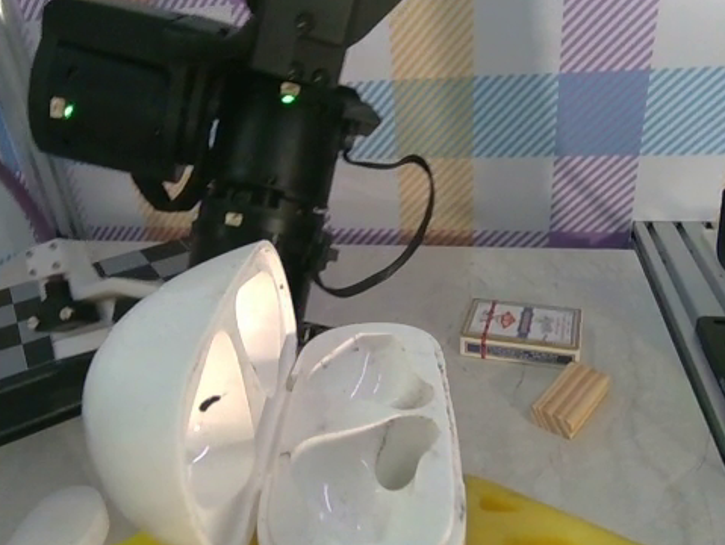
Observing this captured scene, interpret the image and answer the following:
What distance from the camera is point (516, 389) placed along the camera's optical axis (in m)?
0.419

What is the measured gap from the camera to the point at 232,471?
0.062 metres

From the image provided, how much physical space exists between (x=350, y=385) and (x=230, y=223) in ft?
0.600

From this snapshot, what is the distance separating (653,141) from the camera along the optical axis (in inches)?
24.57

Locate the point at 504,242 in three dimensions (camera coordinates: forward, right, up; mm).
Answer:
(709, 170, 35)

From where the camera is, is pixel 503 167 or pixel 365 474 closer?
pixel 365 474

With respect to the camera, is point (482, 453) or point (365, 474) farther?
point (482, 453)

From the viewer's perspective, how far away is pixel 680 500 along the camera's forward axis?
32.2 centimetres

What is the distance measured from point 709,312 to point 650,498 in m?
0.227

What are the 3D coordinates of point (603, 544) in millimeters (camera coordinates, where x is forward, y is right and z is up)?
(66, 27, -31)

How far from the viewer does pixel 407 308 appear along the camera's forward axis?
532mm

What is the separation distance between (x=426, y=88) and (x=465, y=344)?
32.3 centimetres

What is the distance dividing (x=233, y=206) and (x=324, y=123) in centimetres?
5.2

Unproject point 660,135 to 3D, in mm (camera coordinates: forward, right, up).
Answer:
(620, 312, 143)

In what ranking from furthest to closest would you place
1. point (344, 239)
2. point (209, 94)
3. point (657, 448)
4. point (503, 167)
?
point (344, 239)
point (503, 167)
point (657, 448)
point (209, 94)

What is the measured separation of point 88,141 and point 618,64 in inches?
21.21

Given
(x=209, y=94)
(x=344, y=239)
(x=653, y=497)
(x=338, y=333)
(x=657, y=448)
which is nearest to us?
(x=338, y=333)

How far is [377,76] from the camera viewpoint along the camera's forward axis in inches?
25.92

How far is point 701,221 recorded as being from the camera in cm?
63.9

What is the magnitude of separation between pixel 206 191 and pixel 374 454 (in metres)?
0.213

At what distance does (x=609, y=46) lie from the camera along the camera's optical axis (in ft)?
1.951

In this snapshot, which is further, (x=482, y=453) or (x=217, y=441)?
(x=482, y=453)

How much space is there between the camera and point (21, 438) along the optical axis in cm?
41.6
